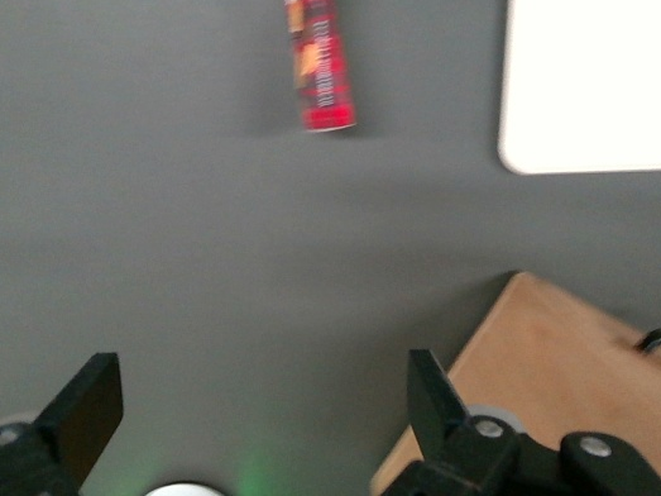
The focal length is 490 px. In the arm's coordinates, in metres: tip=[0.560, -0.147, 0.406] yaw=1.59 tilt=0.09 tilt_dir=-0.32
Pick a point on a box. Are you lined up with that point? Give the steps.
Box: pixel (316, 14)
Spot straight below the gripper: (294, 155)
Gap right in the image ≈ 0.023 m
Gap up in the image ≈ 0.139 m
Image right, in the arm's axes = (cos(yaw), sin(yaw)) = (cos(1.59), sin(1.59)) = (-0.019, 1.000)
Image up, in the arm's axes = (-sin(yaw), cos(yaw)) = (-1.000, -0.019)
Move = gap right * image right + gap up * image up = 0.023 * (-0.019, 1.000) + 0.139 * (-1.000, -0.019) = (-0.139, 0.020) m
New position = tip + move = (0.560, -0.147) + (-0.139, 0.020) = (0.421, -0.127) m
Length of the move = sqrt((-0.139)^2 + 0.020^2) = 0.140 m
Lined up (within 0.02 m)? 0.140 >= 0.02, so no
